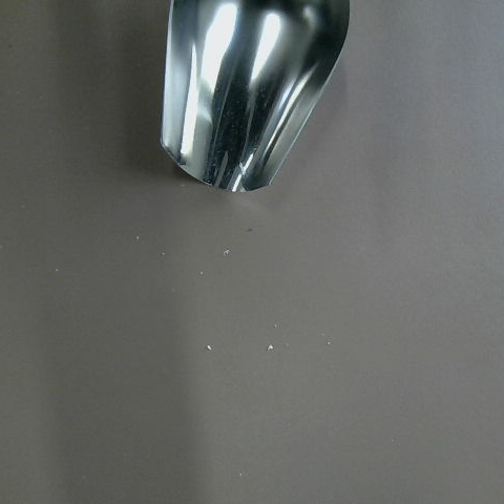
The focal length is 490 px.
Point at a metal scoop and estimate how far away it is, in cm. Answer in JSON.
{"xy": [248, 89], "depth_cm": 28.1}
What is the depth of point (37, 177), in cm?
30.0
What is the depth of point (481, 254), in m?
0.318
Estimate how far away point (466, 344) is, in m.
0.321
